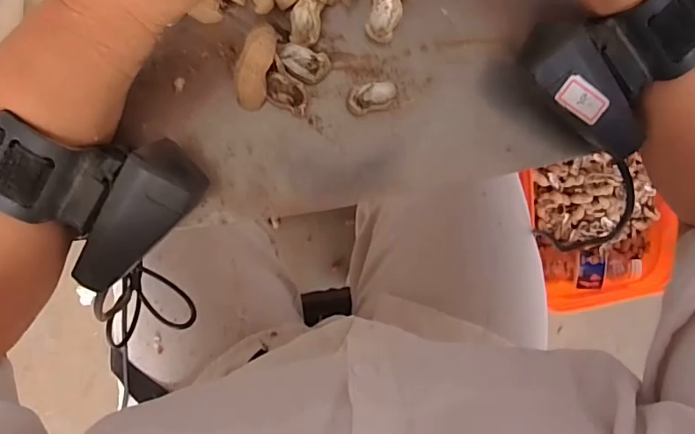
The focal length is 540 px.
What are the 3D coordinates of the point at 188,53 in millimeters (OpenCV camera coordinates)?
(-74, -76, 235)

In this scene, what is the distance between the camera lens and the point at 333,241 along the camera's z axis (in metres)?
1.070

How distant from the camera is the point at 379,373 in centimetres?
26.9

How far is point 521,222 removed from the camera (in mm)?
538

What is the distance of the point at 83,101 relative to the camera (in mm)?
172

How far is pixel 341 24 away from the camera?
24.4cm

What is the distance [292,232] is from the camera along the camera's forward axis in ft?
3.382

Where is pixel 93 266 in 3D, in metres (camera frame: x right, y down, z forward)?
(-0.104, 0.024, 0.208)

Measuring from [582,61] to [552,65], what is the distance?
0.014 metres

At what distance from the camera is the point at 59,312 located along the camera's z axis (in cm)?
94.7

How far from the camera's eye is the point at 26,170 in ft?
0.549

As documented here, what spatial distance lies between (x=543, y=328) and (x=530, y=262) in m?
0.075

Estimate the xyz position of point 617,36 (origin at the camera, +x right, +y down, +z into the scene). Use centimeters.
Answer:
(11.8, -6.9, 20.0)

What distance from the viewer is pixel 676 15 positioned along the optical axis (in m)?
0.175
